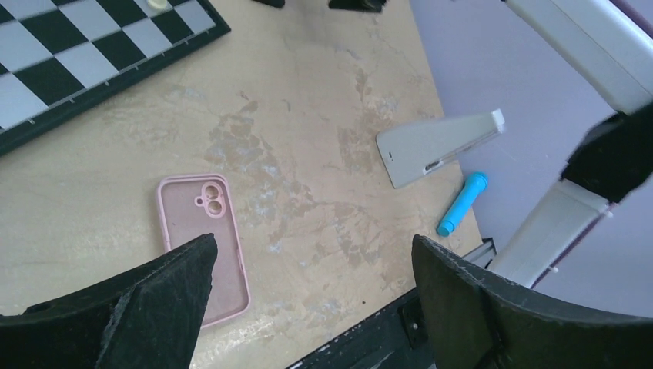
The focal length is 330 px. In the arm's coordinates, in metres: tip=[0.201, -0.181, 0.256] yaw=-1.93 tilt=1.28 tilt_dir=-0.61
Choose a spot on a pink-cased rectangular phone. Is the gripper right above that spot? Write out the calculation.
Pink-cased rectangular phone: at (195, 211)
Spot straight below the gripper: (163, 276)
Error right in the image ~ 0.022 m
Error up in the image ~ 0.070 m
Image right, in the arm's axes = (cos(yaw), sin(yaw)) = (cos(-1.93), sin(-1.93)) = (-0.352, -0.936)
Image up, in the arm's axes = (-sin(yaw), cos(yaw)) = (0.936, -0.352)
Move = error right * image right + error up * image up = 0.022 * (-0.352, -0.936) + 0.070 * (0.936, -0.352) = (0.058, -0.045) m
New position = tip + move = (0.201, -0.181) + (0.058, -0.045) = (0.259, -0.226) m
Distance to move = sqrt(0.058**2 + (-0.045)**2) = 0.073 m
Lined up (within 0.02 m)? 0.073 >= 0.02, so no
